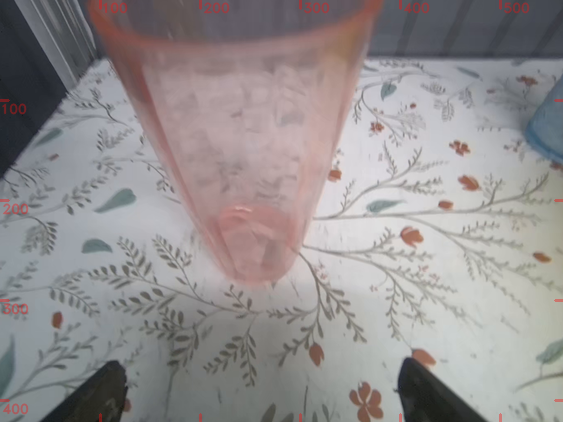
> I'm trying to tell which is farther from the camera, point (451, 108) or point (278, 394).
point (451, 108)
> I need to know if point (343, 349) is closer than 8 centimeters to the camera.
nope
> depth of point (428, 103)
29.2 centimeters
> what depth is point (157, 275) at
17.6 centimeters
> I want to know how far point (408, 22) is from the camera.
35.9 centimeters
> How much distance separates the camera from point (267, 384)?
14.4 centimeters
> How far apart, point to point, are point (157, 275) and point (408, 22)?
39.3 centimeters
